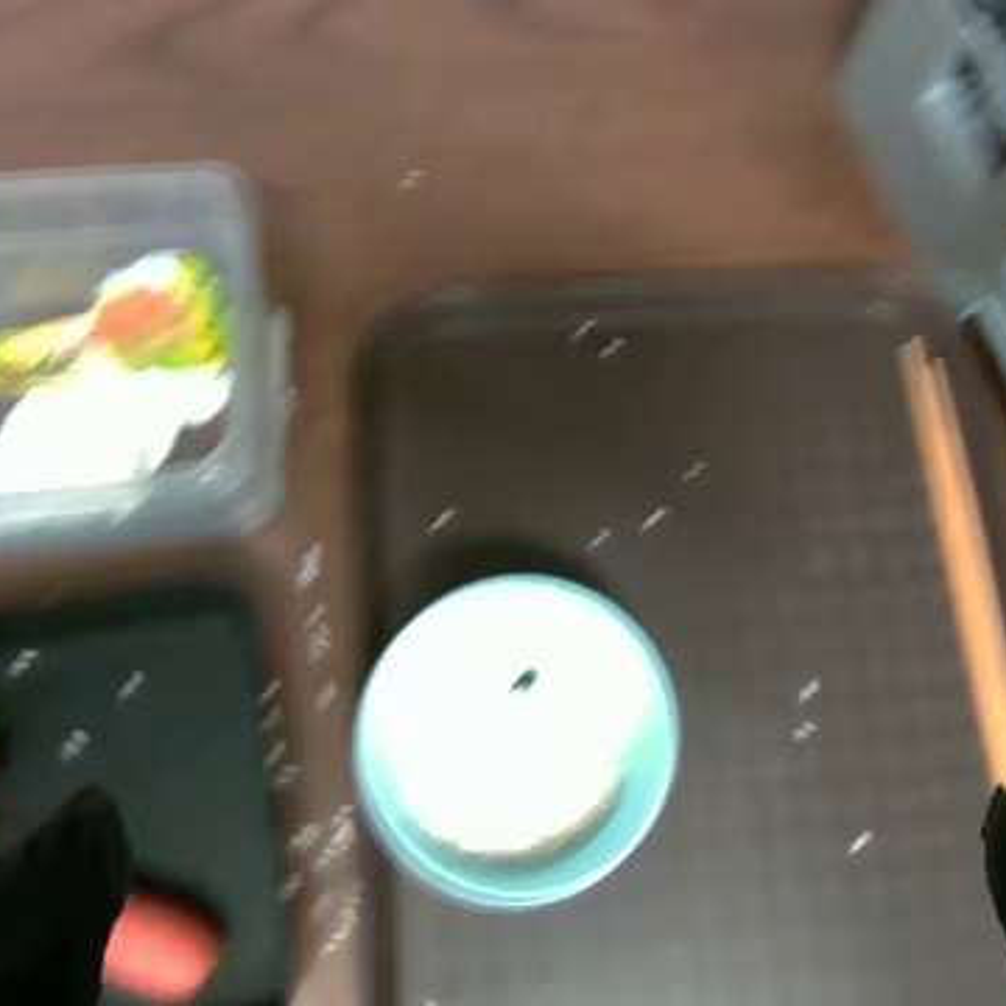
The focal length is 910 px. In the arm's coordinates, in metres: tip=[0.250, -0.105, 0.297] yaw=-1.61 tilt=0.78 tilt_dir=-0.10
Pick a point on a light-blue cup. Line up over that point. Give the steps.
Light-blue cup: at (507, 884)
Going straight down, the gripper lands at: (508, 807)
Gap right in the image ~ 0.000 m
Gap up in the image ~ -0.028 m
Image right, in the arm's axes = (cos(yaw), sin(yaw)) = (cos(-1.61), sin(-1.61)) = (-0.039, -0.999)
Image up, in the arm's axes = (-sin(yaw), cos(yaw)) = (0.999, -0.039)
Move = gap right * image right + gap up * image up = 0.000 * (-0.039, -0.999) + (-0.028) * (0.999, -0.039) = (-0.028, 0.001) m
New position = tip + move = (0.250, -0.105) + (-0.028, 0.001) = (0.222, -0.104) m
Length of the move = sqrt((-0.028)**2 + 0.001**2) = 0.028 m
Lined up already (within 0.02 m)? 0.028 >= 0.02, so no
